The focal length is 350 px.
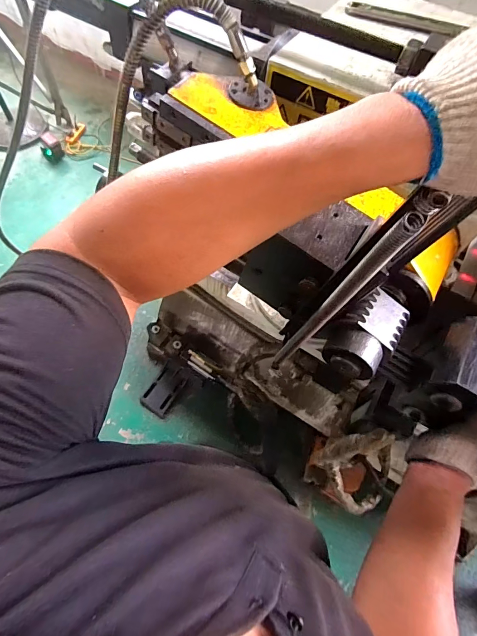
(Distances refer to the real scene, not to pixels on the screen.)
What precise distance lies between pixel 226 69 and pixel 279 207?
1.769ft

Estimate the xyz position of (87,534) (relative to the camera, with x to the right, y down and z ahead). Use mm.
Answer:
(-81, 115, 190)

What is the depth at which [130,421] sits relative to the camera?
4.989 feet

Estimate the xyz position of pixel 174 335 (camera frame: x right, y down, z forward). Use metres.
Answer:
(-0.274, 0.070, 1.480)

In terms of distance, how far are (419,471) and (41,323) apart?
1.554 feet

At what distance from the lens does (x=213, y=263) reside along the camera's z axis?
258 millimetres

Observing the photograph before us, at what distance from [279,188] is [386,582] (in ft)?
1.509

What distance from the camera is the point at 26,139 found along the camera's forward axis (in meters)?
2.047

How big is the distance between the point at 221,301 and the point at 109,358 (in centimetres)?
108.7

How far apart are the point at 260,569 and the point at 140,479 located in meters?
0.101

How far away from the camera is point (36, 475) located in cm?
18.7

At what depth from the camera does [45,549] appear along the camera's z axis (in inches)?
6.75

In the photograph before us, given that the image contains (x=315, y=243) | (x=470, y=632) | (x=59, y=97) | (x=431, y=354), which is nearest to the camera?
(x=315, y=243)

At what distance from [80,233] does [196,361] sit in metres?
1.203

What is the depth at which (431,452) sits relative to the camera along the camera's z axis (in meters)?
0.462

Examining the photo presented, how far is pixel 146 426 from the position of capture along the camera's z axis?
1512 mm

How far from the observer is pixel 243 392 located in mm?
1397

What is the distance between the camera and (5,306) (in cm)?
21.2

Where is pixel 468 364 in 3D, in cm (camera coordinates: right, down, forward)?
(28.0, 5.5, 44.3)

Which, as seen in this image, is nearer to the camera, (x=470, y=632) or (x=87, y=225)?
(x=87, y=225)

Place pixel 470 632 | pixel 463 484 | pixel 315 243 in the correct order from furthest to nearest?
pixel 470 632 > pixel 463 484 > pixel 315 243

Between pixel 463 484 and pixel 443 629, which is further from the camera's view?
pixel 463 484
